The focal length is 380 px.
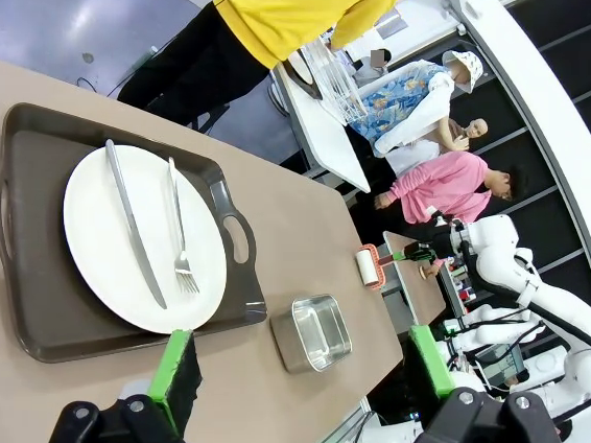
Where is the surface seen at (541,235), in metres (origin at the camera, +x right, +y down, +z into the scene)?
(2.457, 0.125, 3.241)

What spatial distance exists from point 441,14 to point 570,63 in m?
1.448

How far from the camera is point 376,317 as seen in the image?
1.070 meters

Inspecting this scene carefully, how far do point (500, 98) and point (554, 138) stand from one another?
687mm

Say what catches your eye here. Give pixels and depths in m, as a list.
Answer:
- plate (94, 228): 0.389 m

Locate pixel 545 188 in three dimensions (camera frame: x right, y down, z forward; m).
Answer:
(2.456, -0.340, 3.162)

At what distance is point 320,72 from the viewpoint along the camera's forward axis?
1.794 m

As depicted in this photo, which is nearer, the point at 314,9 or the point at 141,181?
the point at 141,181

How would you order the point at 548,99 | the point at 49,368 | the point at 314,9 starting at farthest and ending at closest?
the point at 548,99, the point at 314,9, the point at 49,368

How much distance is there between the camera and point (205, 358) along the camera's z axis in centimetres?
46.5

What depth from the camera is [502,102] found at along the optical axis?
3.301m

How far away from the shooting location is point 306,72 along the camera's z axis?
1.596 meters

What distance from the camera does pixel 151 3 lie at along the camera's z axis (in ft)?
7.551

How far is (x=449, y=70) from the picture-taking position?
6.187 feet

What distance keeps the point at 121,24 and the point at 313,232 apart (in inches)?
74.96

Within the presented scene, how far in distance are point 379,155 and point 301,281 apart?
4.910 feet

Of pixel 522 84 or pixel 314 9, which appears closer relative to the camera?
pixel 314 9

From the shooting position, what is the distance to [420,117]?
1.857m
